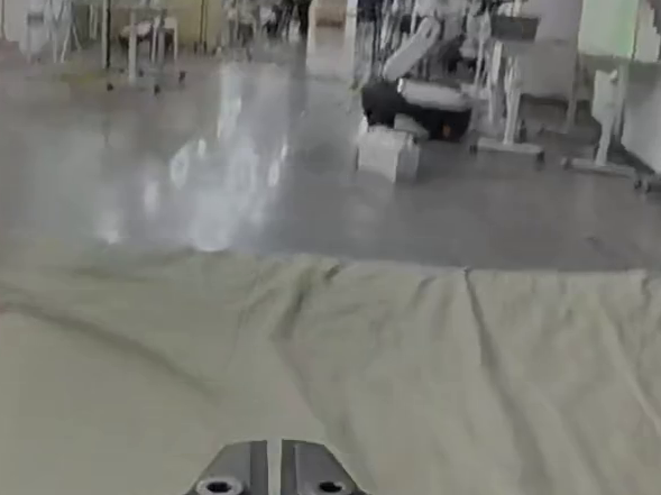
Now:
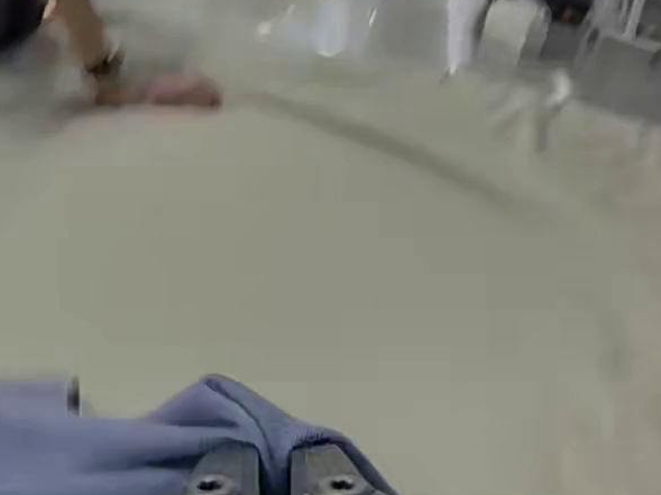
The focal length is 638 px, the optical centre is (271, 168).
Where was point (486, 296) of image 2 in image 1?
out of view
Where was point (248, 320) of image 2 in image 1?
out of view
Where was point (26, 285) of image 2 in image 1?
out of view
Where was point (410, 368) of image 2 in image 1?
out of view
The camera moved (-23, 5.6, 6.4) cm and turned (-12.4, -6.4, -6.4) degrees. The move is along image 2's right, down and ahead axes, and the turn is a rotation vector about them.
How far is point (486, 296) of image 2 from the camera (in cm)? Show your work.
Match in image 1: out of view, so can't triangulate
Depth ~ 47.3 cm
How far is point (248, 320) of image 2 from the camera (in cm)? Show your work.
Match in image 1: out of view, so can't triangulate
Depth ~ 42.6 cm
